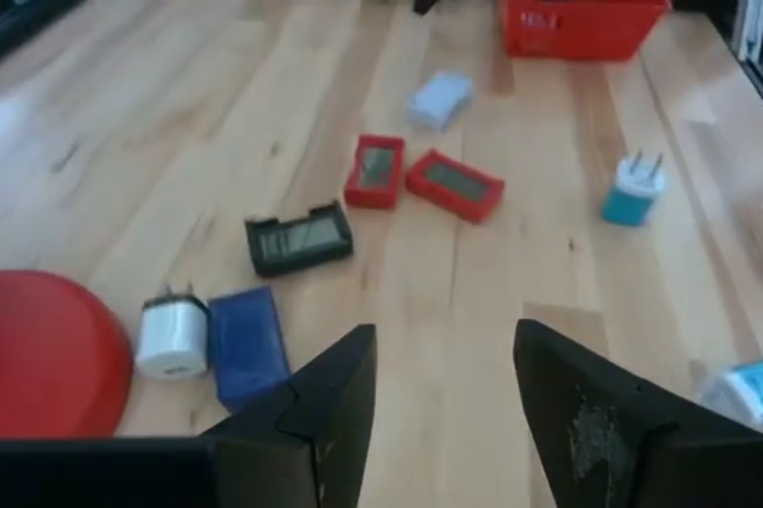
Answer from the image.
<question>Would moving the gripper 23 cm in its pointing direction leave it still before the black display?</question>
<answer>No.</answer>
<question>I need the distance from the fingertips to the white charger.</question>
<answer>Roughly 16.9 cm.</answer>
<question>Please give the three-axis offset from the jaws to the dark blue block.</question>
<answer>9.3 cm to the left, 6.6 cm down, 10.9 cm forward.</answer>
<question>The black display left of the gripper?</question>
<answer>Yes.</answer>
